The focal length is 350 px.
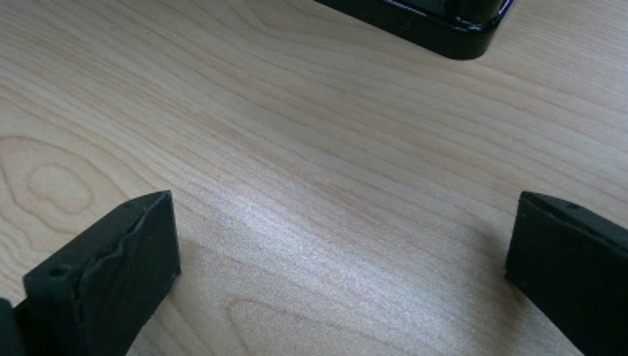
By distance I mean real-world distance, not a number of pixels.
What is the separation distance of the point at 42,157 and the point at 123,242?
7.5 cm

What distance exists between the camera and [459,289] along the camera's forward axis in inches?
3.65

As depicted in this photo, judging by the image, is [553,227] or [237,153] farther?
[237,153]

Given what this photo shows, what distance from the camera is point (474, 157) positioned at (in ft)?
0.37

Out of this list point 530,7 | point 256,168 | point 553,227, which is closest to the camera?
point 553,227

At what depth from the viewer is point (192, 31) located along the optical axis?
140 millimetres

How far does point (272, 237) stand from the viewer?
3.92 inches

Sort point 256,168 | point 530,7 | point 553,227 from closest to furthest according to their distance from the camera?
point 553,227
point 256,168
point 530,7

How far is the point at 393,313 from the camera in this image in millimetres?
90

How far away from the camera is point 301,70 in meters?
0.13

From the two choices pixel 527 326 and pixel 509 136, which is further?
pixel 509 136

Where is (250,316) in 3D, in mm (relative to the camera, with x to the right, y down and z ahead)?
(-16, 36, 90)

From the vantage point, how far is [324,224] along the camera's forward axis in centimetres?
10.1

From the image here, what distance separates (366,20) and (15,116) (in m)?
0.13

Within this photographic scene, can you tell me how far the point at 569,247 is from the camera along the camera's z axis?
65 mm

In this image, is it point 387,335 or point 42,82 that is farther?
point 42,82

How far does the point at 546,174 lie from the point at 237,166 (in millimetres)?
97

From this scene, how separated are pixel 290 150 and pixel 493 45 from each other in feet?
0.30

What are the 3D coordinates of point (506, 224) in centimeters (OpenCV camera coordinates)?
(5.6, 1.4, 10.1)

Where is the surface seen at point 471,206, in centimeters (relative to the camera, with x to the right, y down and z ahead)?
(4.7, 0.9, 10.4)

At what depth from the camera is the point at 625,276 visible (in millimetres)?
56

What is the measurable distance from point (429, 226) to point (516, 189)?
0.03 meters

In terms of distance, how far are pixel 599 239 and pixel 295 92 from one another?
0.310 feet
